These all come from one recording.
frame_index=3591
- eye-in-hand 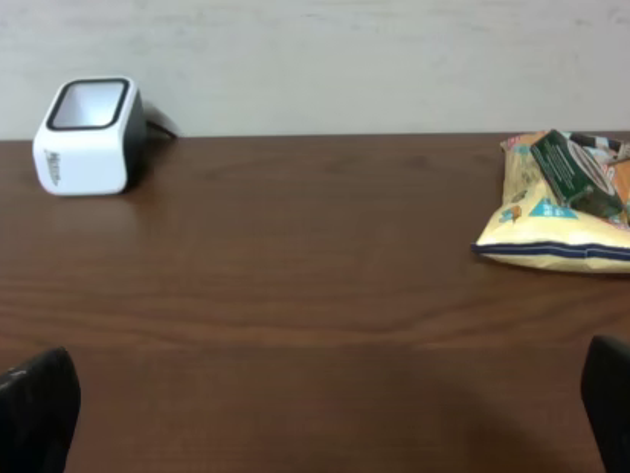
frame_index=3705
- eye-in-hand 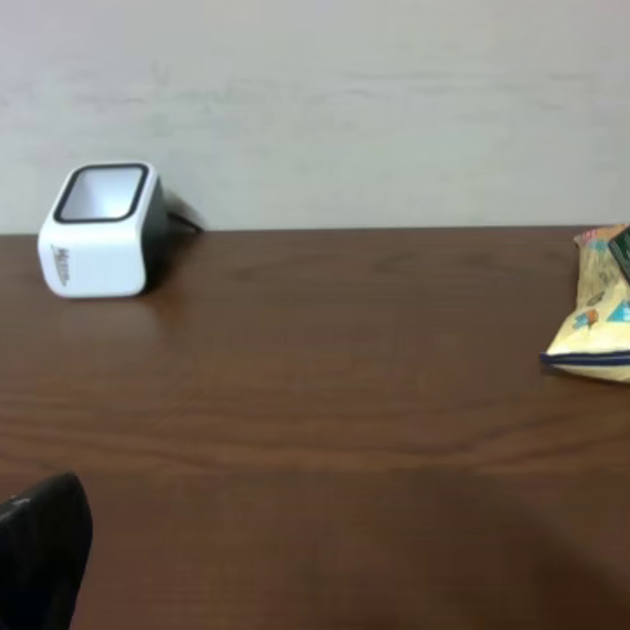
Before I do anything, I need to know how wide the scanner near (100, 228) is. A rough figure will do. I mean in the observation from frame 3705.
around 11cm
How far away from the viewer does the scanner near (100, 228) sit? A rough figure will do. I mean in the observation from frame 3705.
around 48cm
